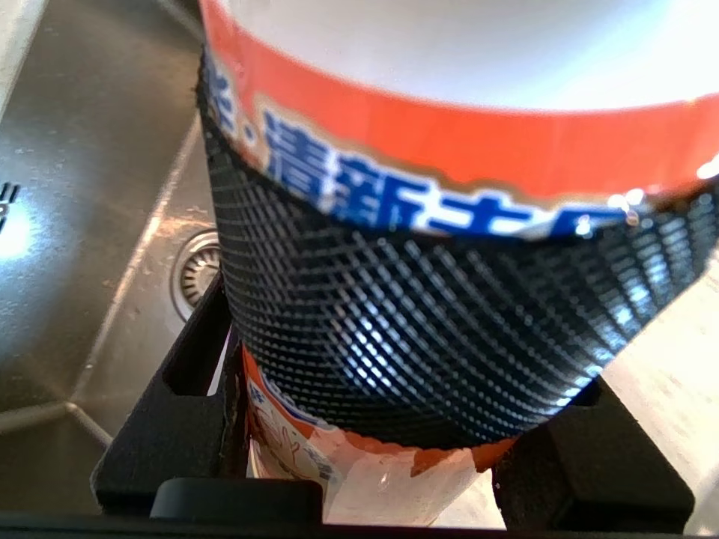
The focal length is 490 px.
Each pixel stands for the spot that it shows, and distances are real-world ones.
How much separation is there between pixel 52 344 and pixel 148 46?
30.8cm

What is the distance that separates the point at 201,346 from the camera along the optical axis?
9.4 cm

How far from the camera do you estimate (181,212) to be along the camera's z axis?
0.507m

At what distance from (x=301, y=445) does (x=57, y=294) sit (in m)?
0.460

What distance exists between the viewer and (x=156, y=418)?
0.256 feet

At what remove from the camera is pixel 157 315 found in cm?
51.7

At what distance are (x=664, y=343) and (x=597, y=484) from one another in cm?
17.1

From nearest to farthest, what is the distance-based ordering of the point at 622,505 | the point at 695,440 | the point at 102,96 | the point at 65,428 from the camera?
the point at 622,505 → the point at 695,440 → the point at 102,96 → the point at 65,428

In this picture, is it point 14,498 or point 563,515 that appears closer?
point 563,515

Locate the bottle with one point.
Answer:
[474, 135]

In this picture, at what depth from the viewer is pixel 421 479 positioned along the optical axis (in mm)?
86

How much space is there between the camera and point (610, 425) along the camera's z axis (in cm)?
8.6

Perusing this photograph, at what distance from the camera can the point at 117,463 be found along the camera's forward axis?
0.071 m

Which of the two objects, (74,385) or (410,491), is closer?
(410,491)

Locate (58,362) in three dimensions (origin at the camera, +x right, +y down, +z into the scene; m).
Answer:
(-0.320, 0.099, 0.485)

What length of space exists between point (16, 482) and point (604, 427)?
0.527 m

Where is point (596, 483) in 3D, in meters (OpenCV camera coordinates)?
(0.036, 0.033, 0.076)

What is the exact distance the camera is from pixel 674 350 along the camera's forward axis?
0.216 meters
